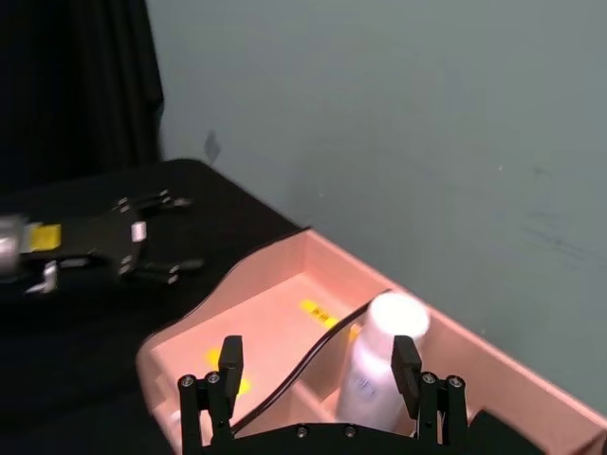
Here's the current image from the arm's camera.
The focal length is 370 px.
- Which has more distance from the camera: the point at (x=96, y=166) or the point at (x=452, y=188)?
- The point at (x=96, y=166).
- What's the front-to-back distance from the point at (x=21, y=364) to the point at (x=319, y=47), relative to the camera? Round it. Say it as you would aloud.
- Fourteen centimetres.
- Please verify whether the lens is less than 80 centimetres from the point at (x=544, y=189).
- Yes.
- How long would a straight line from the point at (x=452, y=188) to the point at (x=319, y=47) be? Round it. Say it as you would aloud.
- Twenty-seven centimetres.
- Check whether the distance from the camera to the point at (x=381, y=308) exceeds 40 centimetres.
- No.
